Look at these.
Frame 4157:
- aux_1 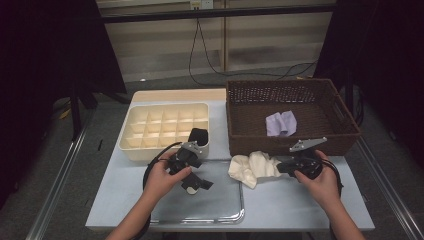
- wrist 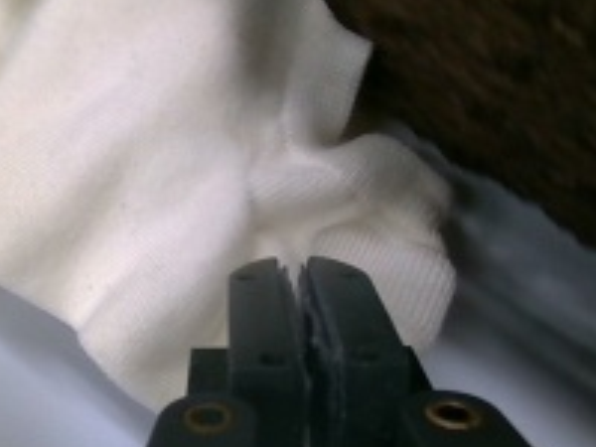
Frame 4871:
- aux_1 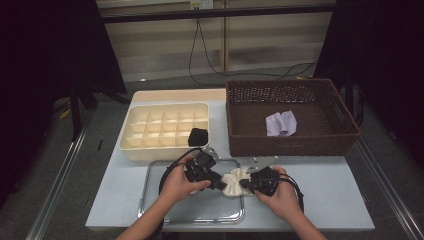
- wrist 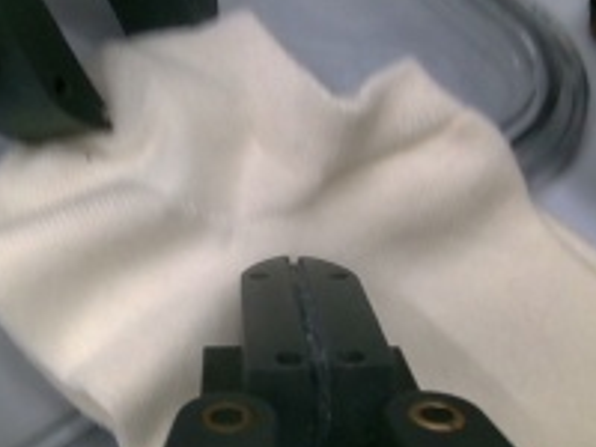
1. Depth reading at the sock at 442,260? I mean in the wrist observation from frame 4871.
The sock at 442,260 sits about 10.1 centimeters away.
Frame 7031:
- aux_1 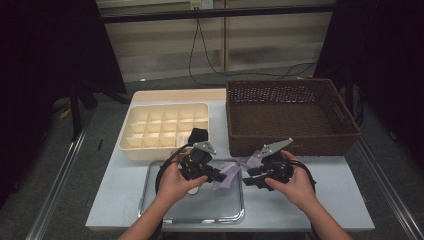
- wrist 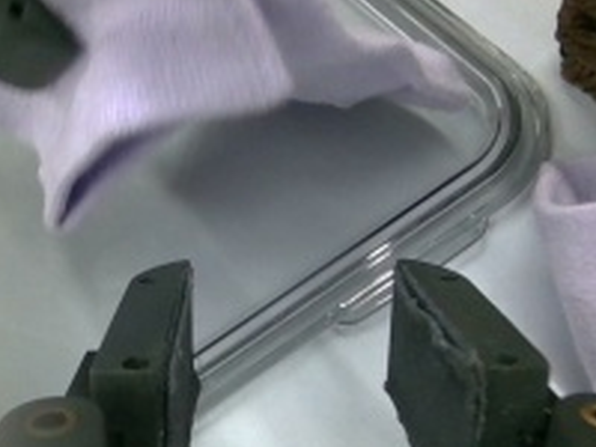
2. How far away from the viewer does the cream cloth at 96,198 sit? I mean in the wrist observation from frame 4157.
The cream cloth at 96,198 sits about 11.0 centimeters away.
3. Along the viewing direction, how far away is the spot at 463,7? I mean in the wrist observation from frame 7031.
Approximately 19.5 centimeters.
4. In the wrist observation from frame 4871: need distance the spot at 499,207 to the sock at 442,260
Looks like 1.3 centimeters.
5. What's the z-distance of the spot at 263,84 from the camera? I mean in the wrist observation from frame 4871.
Around 10.2 centimeters.
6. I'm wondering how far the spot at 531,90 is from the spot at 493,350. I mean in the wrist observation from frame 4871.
I'd say 7.1 centimeters.
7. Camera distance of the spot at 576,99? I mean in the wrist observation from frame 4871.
The depth is 14.5 centimeters.
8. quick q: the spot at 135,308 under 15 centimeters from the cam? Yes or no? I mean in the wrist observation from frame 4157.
yes
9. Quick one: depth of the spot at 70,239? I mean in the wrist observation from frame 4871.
I'd say 8.8 centimeters.
